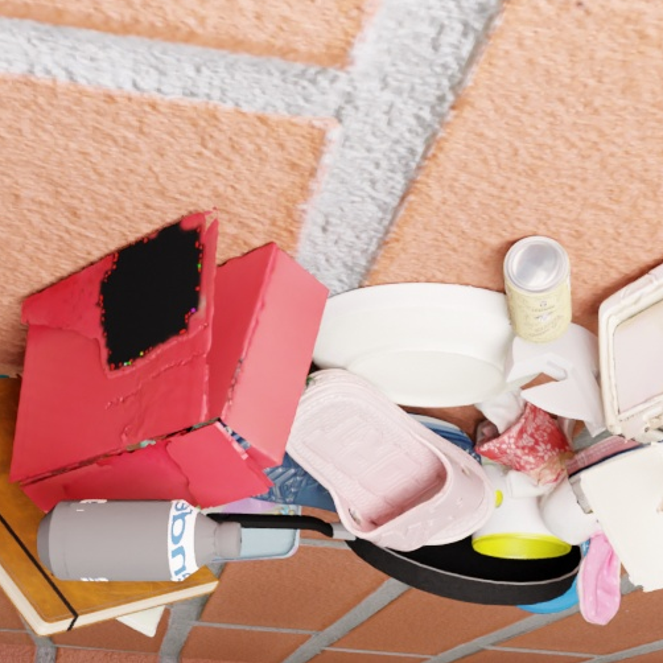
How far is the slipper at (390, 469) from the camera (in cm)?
88.6
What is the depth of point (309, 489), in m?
0.908
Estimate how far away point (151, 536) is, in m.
0.655
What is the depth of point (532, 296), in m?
0.707
